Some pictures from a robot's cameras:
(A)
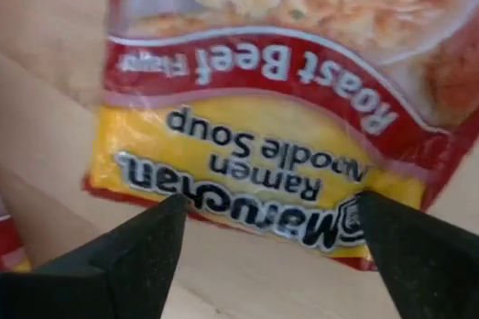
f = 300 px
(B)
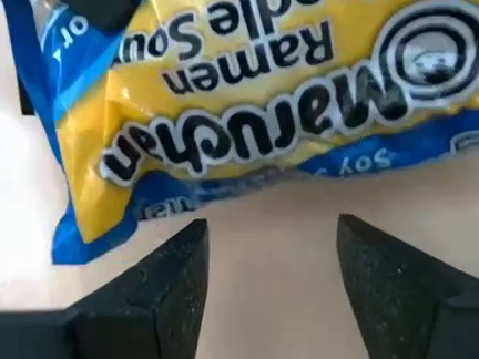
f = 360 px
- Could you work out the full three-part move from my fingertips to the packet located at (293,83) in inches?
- right 0.1 inches; up 1.9 inches; back 0.6 inches
